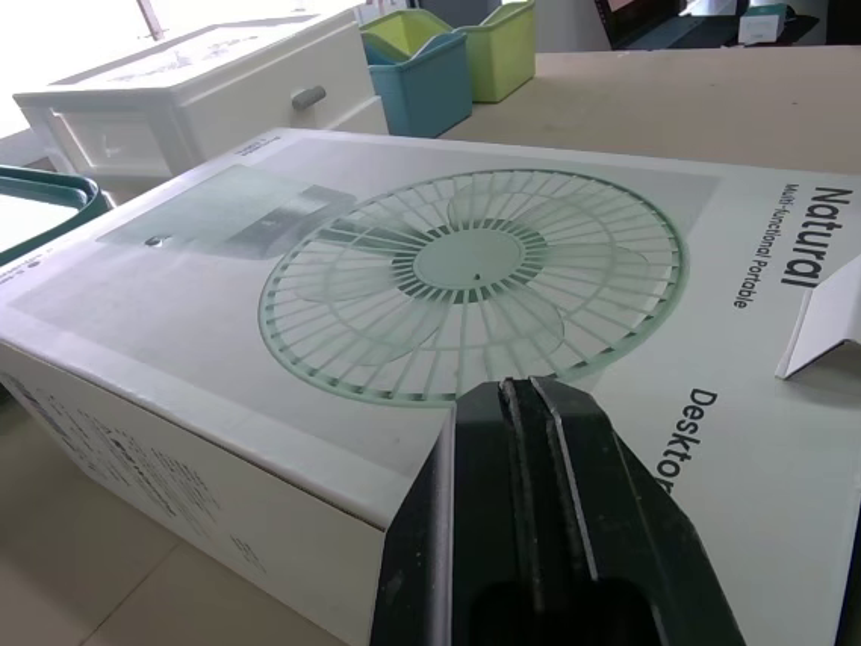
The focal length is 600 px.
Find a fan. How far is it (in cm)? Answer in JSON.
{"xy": [451, 283], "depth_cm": 14.6}
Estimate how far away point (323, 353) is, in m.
0.13
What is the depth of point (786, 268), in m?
0.13
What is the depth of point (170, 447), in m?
0.14
